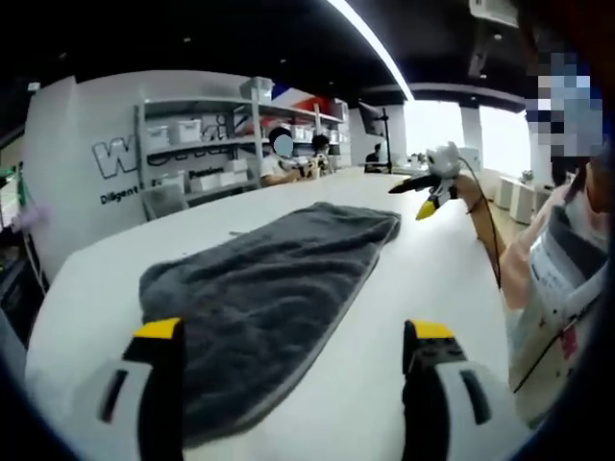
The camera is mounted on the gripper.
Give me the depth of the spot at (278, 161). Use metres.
The camera is 1.740 metres from the spot at (278, 161).
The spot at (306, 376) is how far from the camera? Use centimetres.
I'd say 14.4 centimetres.
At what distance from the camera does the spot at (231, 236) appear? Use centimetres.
48.4 centimetres, roughly.
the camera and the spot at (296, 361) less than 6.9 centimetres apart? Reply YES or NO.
NO
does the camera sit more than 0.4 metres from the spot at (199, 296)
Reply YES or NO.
NO
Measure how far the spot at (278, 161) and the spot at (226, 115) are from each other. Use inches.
~69.9 inches
